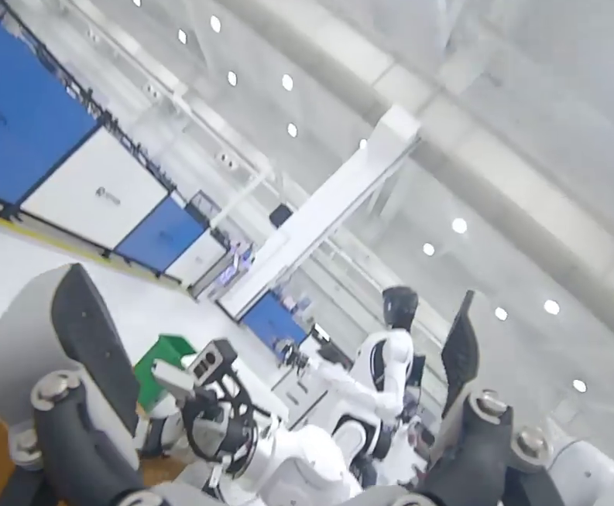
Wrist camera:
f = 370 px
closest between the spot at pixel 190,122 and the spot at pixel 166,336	the spot at pixel 166,336
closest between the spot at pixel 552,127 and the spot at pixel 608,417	the spot at pixel 552,127
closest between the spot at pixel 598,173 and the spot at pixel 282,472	the spot at pixel 282,472
